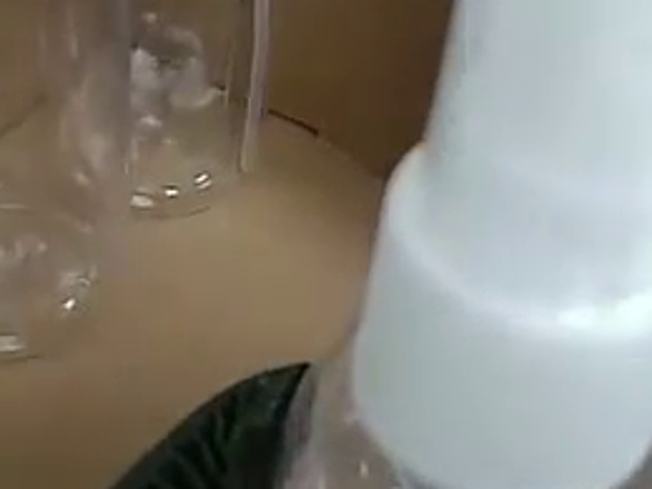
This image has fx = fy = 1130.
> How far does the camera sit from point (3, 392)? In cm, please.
19.9 cm
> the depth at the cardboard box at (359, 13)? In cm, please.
21.6 cm
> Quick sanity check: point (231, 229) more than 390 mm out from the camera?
Nope
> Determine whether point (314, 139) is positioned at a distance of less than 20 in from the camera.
Yep
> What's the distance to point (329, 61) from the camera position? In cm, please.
22.8 cm
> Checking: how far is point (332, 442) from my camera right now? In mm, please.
114 mm
